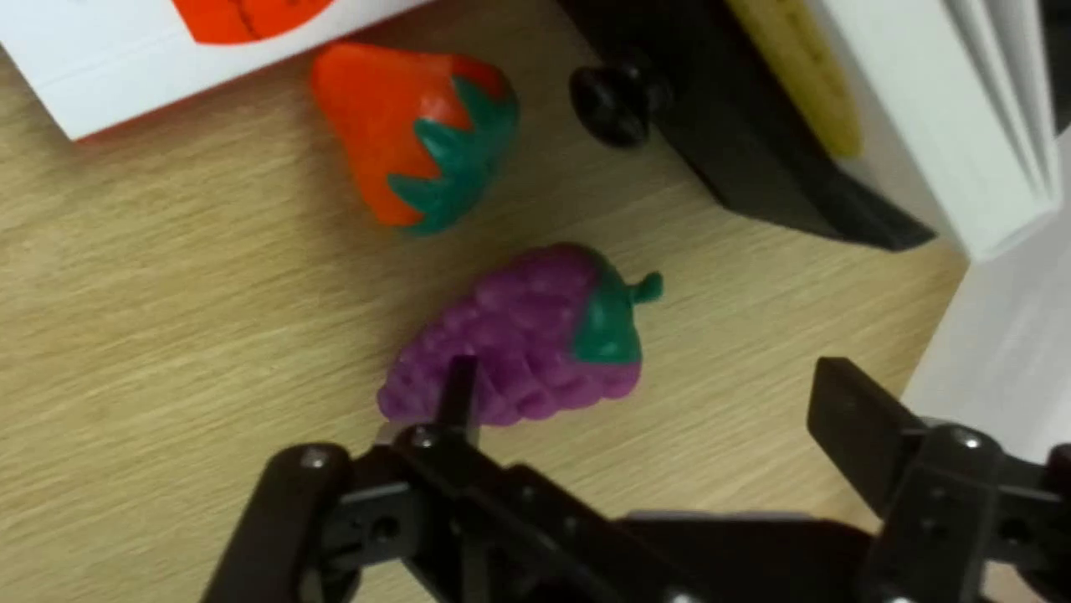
The strawberry at (376, 126) width in inches? Format: JSON
=> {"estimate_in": 1.6}
What's the depth to the purple grape toy at (519, 334) in inches? Format: JSON
=> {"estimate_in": 6.4}
How long would a straight line from the box at (727, 143) to the book at (930, 110) be in inches? Format: JSON
=> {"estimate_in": 2.6}
What is the depth value of the book at (930, 110) in inches? Format: JSON
=> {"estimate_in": 3.0}
